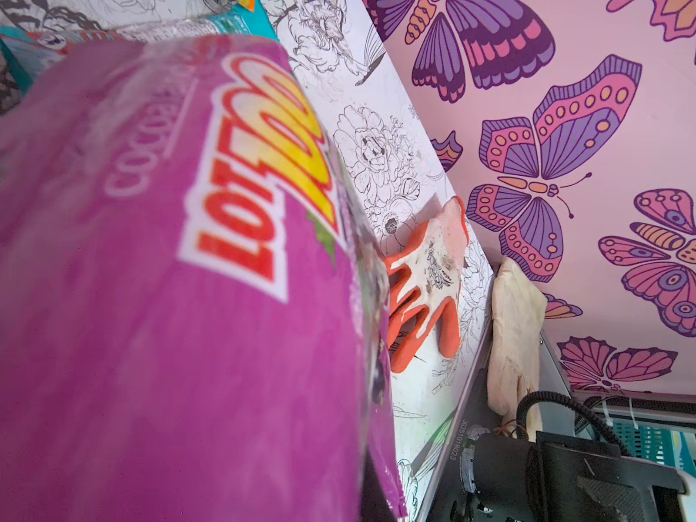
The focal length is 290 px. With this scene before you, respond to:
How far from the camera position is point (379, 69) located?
14.78 inches

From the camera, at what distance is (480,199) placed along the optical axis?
0.49 metres

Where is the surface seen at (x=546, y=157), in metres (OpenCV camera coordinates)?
(0.273, -0.134, 0.409)

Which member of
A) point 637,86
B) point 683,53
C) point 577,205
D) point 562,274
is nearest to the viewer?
point 683,53

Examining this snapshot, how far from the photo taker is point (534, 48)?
360mm

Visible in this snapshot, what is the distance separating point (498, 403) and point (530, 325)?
0.16 m

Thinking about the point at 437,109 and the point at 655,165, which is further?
the point at 437,109

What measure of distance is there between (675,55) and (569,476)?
39.5cm

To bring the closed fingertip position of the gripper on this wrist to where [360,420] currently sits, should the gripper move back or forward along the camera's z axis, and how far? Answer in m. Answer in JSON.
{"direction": "back", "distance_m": 0.025}

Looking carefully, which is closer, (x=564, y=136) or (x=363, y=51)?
(x=363, y=51)

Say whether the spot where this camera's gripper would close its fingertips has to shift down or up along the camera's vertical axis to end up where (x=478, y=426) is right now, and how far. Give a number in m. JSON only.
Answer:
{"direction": "down", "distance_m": 0.125}

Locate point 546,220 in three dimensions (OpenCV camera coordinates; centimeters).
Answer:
(29.8, -5.8, 44.9)

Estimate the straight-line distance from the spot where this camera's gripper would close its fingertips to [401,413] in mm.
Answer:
207

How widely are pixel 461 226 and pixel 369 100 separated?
18.8 centimetres

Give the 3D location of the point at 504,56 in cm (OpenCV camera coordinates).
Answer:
(20.2, -24.8, 38.0)

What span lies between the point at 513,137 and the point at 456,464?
0.40 meters

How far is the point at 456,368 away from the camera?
352 millimetres

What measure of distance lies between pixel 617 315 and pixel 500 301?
19.6 cm

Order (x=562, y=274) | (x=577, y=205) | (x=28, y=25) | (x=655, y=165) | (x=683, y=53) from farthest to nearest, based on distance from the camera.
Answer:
(x=562, y=274) → (x=577, y=205) → (x=655, y=165) → (x=683, y=53) → (x=28, y=25)

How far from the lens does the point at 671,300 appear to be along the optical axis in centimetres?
41.2

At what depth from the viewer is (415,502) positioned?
0.877 ft

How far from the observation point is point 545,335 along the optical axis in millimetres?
544

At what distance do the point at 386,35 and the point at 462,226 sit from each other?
0.994 ft

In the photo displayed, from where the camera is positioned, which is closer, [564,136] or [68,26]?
[68,26]

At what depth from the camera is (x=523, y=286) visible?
47.9 centimetres

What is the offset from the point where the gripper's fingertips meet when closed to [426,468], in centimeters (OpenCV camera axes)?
(7.8, 13.7, 18.9)

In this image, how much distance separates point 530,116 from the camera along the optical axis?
0.40m
